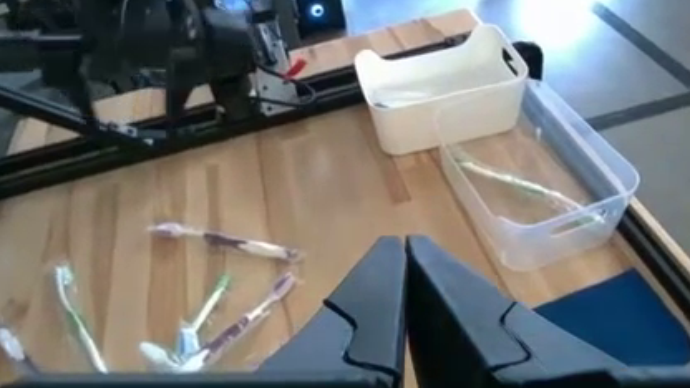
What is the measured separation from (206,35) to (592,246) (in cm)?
41.5

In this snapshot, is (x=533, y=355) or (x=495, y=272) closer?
(x=533, y=355)

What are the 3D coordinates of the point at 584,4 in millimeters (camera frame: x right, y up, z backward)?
(1107, 877, -2412)

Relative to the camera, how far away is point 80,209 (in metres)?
0.70

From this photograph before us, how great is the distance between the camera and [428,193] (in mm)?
623

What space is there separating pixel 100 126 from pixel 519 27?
2089 mm

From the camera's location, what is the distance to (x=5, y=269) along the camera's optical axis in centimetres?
64.9

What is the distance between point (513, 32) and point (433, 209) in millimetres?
1993

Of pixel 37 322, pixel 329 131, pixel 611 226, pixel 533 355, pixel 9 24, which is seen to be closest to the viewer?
pixel 533 355

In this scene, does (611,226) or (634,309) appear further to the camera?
(611,226)

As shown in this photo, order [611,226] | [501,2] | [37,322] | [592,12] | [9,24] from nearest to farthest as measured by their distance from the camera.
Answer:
1. [611,226]
2. [37,322]
3. [9,24]
4. [592,12]
5. [501,2]

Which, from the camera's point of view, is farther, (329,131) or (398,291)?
(329,131)

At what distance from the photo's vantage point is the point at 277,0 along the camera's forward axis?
1.79m

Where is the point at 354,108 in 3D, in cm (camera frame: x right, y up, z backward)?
(1.4, 12.1, -75.9)

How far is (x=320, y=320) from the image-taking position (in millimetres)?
71

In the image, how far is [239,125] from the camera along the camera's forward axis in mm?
751

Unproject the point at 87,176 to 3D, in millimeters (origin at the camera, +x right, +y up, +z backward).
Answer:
(-353, 25, -749)

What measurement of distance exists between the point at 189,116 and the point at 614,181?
557 millimetres

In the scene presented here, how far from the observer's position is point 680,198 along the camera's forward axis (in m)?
1.57

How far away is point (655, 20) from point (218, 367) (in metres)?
2.41

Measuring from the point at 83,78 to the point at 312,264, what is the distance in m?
0.29

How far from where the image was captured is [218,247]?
24.35 inches

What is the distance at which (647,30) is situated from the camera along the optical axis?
2.18m
